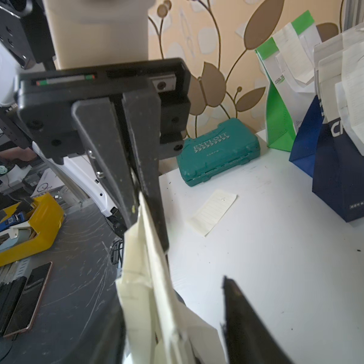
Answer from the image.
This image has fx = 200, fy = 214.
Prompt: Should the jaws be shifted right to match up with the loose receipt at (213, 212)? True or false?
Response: True

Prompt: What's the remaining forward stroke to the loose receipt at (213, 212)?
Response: 15 inches.

